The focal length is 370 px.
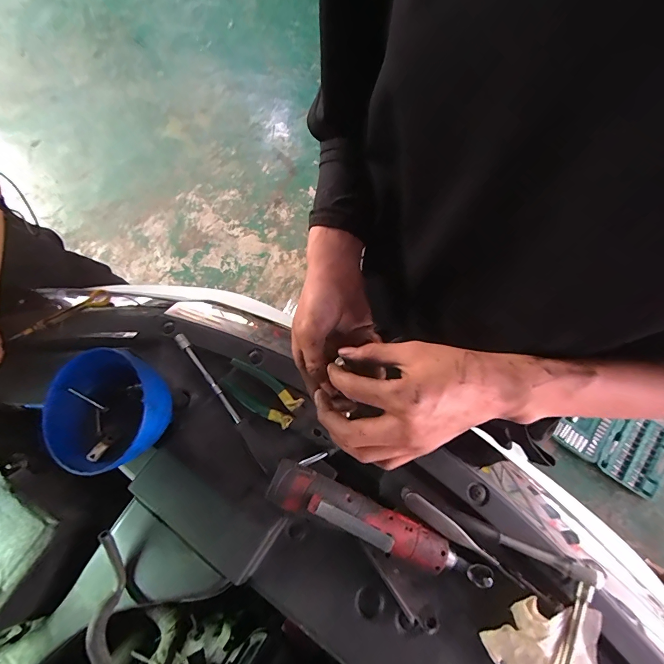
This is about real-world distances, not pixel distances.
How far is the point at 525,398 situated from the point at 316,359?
0.16 metres

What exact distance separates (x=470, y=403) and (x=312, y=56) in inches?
95.60

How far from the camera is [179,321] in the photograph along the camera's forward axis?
0.60 metres

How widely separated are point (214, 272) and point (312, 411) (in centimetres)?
124.0

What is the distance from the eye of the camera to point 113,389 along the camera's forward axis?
0.52m

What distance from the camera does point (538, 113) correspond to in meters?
0.23

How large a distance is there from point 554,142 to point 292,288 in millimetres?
1336

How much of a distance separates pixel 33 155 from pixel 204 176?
0.88m

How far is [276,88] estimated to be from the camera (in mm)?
2003

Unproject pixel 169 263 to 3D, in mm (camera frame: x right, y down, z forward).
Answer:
(-730, -306, 1640)

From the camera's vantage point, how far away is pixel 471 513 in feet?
1.53

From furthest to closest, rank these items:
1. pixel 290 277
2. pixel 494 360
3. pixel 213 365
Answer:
1. pixel 290 277
2. pixel 213 365
3. pixel 494 360

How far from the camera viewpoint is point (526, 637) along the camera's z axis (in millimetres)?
410

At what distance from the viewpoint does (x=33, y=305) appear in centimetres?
66.4

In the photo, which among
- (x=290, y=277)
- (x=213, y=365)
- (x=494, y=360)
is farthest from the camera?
(x=290, y=277)

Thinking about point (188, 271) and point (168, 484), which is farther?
point (188, 271)

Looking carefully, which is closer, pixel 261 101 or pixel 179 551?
pixel 179 551

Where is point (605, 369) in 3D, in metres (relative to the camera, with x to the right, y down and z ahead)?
(0.192, 0.026, 0.256)

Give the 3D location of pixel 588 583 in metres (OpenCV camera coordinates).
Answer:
(0.292, 0.286, 0.416)

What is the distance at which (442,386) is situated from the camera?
24.1 cm

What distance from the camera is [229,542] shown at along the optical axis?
0.45 m

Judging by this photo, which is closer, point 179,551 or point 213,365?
point 179,551

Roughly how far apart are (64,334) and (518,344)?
2.095ft
